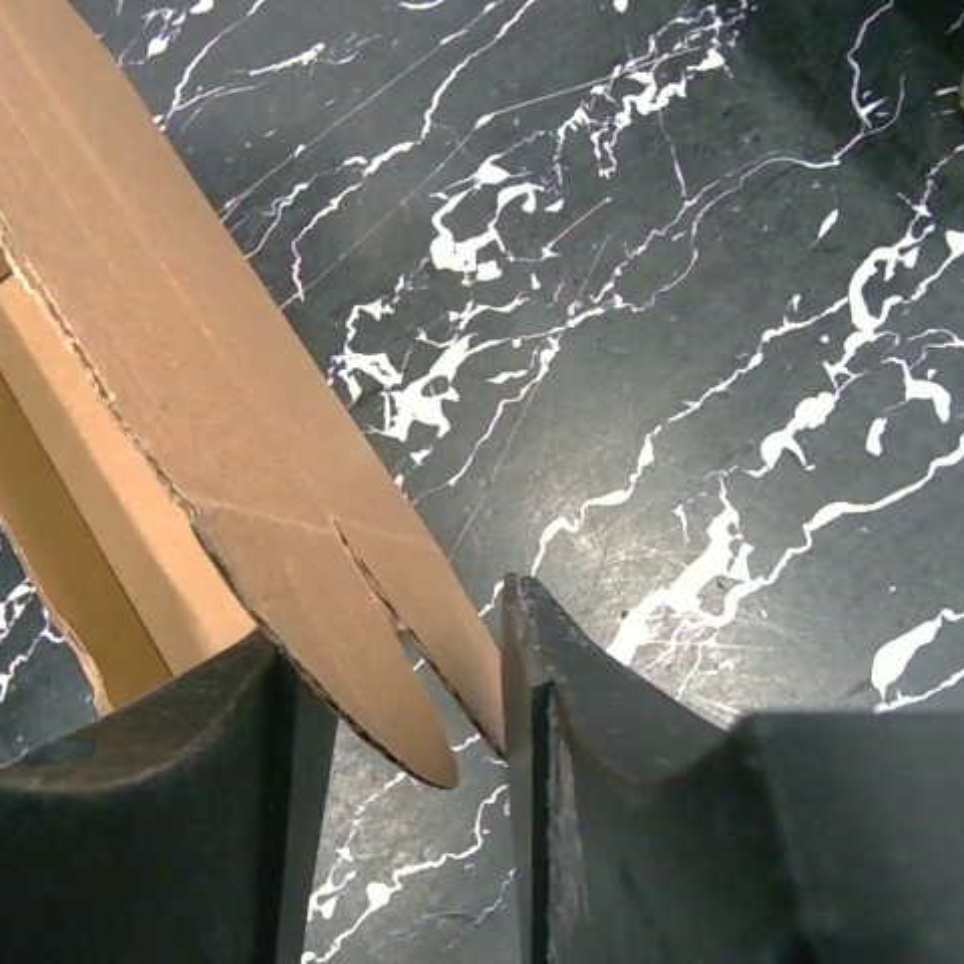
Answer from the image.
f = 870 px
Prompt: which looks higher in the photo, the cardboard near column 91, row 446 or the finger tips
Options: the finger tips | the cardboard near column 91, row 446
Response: the cardboard near column 91, row 446

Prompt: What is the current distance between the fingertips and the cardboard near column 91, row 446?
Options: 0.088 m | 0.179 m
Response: 0.179 m

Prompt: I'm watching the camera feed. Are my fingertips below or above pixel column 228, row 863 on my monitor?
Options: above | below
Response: above

